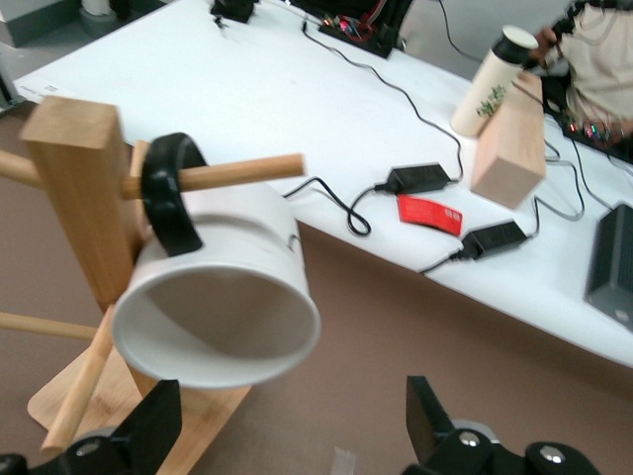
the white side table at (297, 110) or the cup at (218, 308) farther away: the white side table
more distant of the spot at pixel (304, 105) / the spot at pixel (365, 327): the spot at pixel (304, 105)
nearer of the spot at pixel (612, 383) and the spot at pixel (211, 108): the spot at pixel (612, 383)
